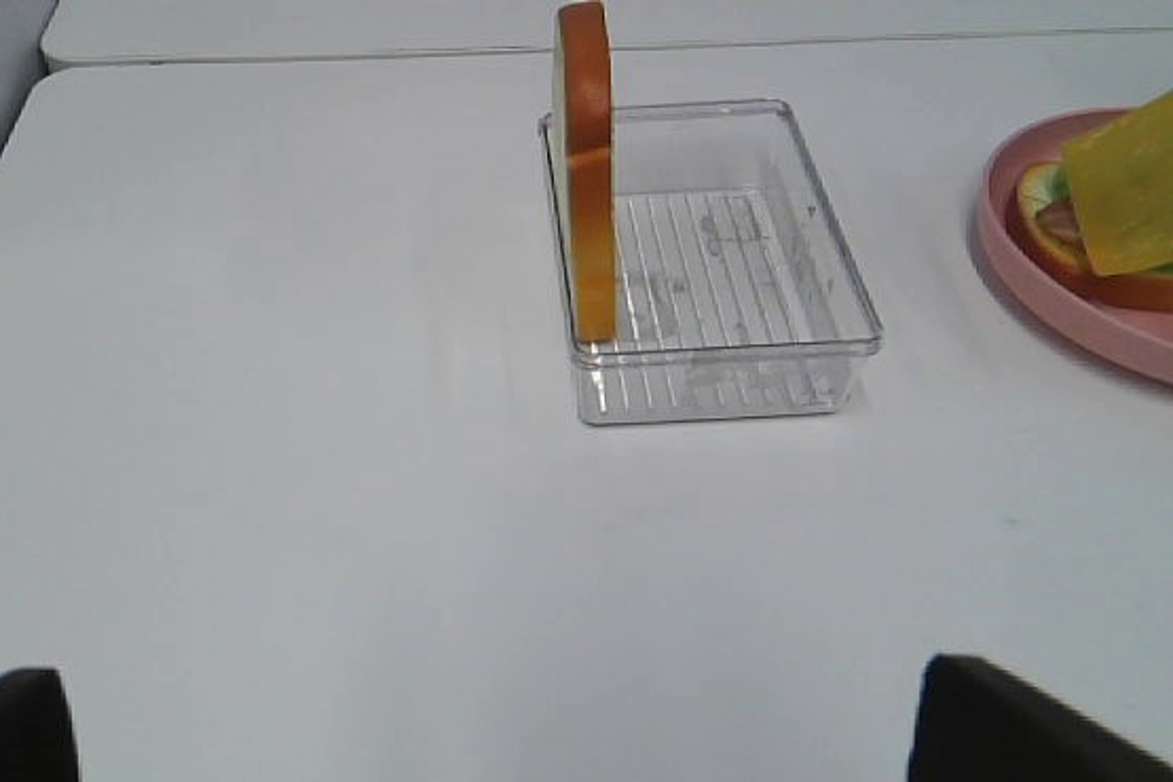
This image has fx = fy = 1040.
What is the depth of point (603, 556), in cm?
43.2
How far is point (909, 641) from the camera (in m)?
0.40
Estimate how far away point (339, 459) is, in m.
0.47
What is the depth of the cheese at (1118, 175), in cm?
52.0
